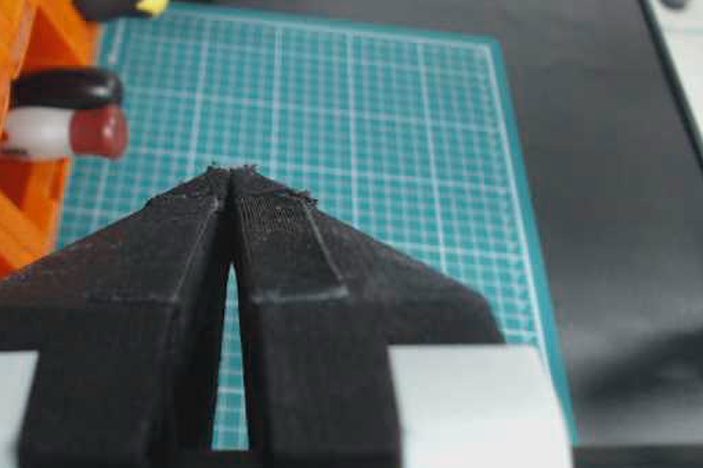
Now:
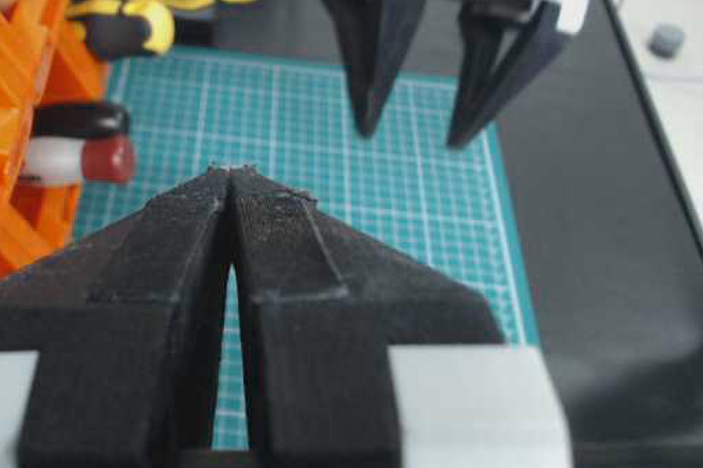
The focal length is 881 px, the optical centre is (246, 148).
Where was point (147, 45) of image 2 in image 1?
[141, 5]
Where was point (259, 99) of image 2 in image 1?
[261, 58]
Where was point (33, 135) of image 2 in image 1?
[15, 107]
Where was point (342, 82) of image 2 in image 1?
[349, 40]
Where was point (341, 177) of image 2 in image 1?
[346, 141]
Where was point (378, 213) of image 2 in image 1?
[386, 179]
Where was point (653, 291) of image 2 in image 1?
[672, 260]
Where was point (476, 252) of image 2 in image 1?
[488, 220]
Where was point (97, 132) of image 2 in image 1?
[87, 101]
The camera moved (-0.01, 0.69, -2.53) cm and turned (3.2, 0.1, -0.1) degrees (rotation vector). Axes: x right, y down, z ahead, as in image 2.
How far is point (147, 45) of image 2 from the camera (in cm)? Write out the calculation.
In image 1: (141, 5)
Lens distortion: small
With the camera's turn undone = (141, 5) rotated by (-3.2, -0.1, 0.1) degrees = (140, 55)
Disparity in y = 55 − 45 = 10 px
Pixels from centre = 55 − 148 = -93 px
Depth = (focal length × move down − pixels from centre × move ahead) ÷ disparity = (881 × 0.69 − (-93) × (-2.53)) ÷ 10 = (607.89 − 235.29) ÷ 10 = 372.6 ÷ 10 = 37.3 cm
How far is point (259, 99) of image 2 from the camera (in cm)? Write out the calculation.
In image 1: (261, 58)
Lens distortion: small
With the camera's turn undone = (261, 58) rotated by (-3.2, -0.1, 0.1) degrees = (260, 108)
Disparity in y = 108 − 99 = 9 px, too small to triangulate
Depth by eye ≈ 60.6 cm
